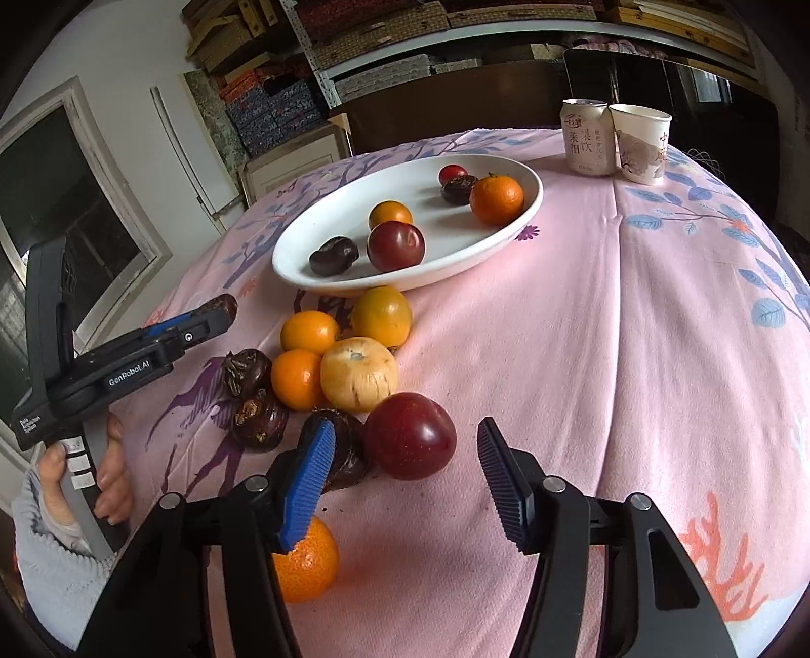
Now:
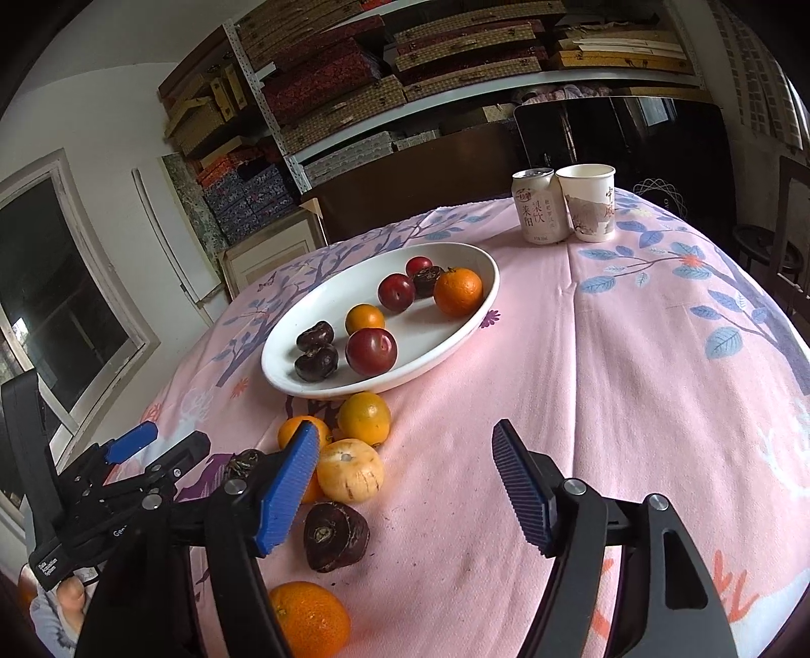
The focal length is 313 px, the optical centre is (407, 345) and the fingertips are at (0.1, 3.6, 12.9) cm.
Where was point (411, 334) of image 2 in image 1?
[441, 237]
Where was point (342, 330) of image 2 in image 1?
[364, 228]
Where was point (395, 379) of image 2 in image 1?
[420, 276]
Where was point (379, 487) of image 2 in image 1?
[391, 395]
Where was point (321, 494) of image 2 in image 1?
[322, 399]
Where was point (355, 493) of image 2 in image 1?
[362, 398]
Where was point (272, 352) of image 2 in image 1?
[285, 249]
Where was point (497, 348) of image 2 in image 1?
[535, 262]
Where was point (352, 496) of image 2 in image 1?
[359, 402]
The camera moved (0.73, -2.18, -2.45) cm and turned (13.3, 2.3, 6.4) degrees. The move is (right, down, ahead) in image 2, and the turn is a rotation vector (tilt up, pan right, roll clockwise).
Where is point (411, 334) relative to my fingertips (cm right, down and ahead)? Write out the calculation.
Match in image 1: (441, 237)
Lens distortion: too large to triangulate
Depth by eye: about 29.2 cm
Right of the camera = (x - centre x) * depth / focal length = (411 - 407) * 29.2 / 313 = 0.4 cm
Down from the camera = (y - centre y) * depth / focal length = (334 - 345) * 29.2 / 313 = -1.0 cm
From the fingertips = (right, down, depth) - fingertips = (0.4, -1.0, 29.2) - (0.1, 3.6, 12.9) = (0.3, -4.6, 16.3) cm
Is that point where the fingertips would close? no
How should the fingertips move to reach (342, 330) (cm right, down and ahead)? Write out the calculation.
Match in image 1: (364, 228)
Lens distortion: too large to triangulate
Depth by eye: about 34.6 cm
Right of the camera = (x - centre x) * depth / focal length = (342 - 407) * 34.6 / 313 = -7.2 cm
Down from the camera = (y - centre y) * depth / focal length = (330 - 345) * 34.6 / 313 = -1.7 cm
From the fingertips = (right, down, depth) - fingertips = (-7.2, -1.7, 34.6) - (0.1, 3.6, 12.9) = (-7.3, -5.3, 21.7) cm
Is that point where the fingertips would close? no
